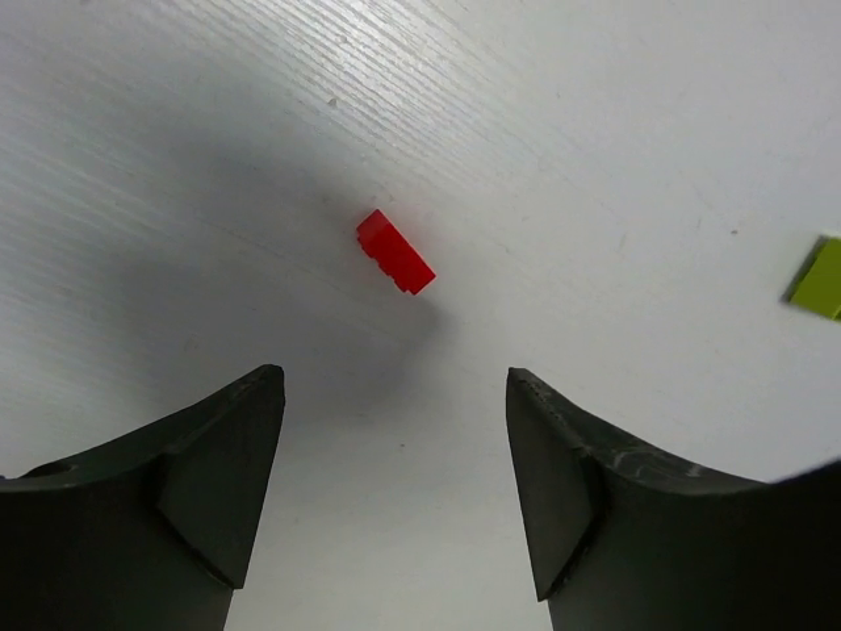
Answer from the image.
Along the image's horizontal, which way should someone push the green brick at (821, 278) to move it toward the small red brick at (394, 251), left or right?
Left

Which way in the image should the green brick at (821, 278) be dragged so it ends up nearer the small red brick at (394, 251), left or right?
Left

